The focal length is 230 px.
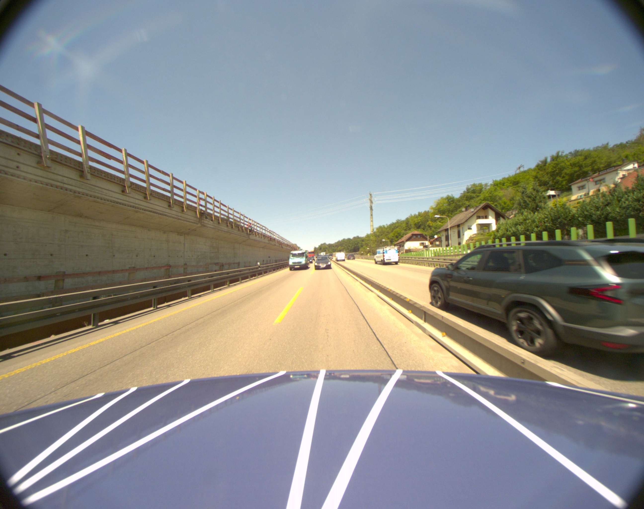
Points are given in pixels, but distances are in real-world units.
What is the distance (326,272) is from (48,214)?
16645 millimetres

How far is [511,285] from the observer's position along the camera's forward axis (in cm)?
337

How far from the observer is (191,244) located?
15.6m

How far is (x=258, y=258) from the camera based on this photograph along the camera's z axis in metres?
32.0

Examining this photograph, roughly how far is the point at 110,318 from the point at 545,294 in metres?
10.3

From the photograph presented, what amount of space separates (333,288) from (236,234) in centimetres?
1356

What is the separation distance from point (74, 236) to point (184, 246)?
6.55 meters

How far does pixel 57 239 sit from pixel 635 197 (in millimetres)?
28465

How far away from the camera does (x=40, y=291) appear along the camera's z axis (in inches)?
287

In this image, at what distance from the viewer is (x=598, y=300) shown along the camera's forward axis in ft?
8.12

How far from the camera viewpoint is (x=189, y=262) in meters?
15.4

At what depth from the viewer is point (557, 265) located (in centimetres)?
309

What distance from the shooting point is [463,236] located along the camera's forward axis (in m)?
56.4

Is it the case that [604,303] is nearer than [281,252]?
Yes

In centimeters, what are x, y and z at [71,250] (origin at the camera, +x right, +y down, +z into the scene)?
(-913, -24, 820)

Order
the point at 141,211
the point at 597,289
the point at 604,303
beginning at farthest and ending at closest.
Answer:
the point at 141,211 > the point at 597,289 > the point at 604,303

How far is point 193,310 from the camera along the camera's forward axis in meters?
7.76

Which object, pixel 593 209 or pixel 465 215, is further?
pixel 465 215

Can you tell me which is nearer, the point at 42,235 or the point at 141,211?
the point at 42,235

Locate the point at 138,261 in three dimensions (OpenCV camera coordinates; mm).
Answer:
(-9111, 200, 11167)

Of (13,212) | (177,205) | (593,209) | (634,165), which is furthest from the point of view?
(634,165)

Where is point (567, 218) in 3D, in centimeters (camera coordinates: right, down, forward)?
(1935, -304, 1795)

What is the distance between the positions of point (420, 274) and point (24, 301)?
695 inches
